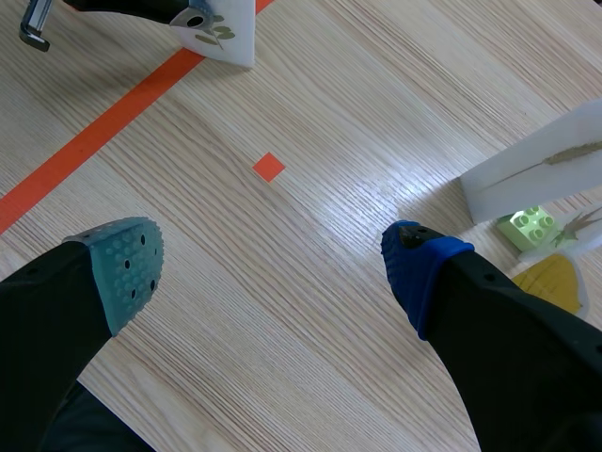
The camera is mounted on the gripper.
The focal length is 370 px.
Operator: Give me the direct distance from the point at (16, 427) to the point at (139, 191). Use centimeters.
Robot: 24.4 centimeters
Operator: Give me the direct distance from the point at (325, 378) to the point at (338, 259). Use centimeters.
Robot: 9.3 centimeters
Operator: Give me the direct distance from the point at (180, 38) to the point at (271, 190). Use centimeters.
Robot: 15.1 centimeters
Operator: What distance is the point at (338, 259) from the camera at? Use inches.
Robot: Around 12.0 inches.
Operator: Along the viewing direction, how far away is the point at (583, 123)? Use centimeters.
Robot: It's roughly 21.4 centimeters from the lens.
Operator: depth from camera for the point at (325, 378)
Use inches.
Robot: Its depth is about 11.2 inches.
